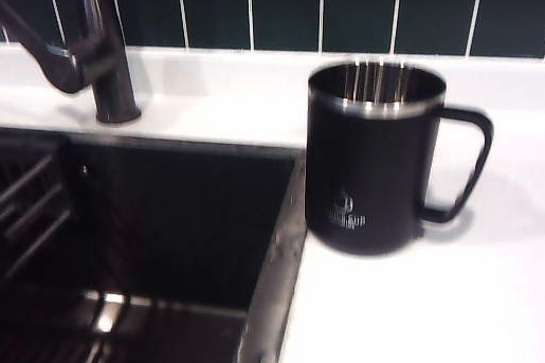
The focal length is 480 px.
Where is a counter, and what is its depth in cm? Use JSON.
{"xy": [454, 323], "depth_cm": 28.2}
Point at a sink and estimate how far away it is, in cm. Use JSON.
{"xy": [180, 217], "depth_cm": 50.3}
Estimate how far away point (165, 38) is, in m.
0.559
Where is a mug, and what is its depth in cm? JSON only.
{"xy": [375, 157], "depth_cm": 28.9}
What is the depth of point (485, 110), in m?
0.522
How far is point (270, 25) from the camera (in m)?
0.528
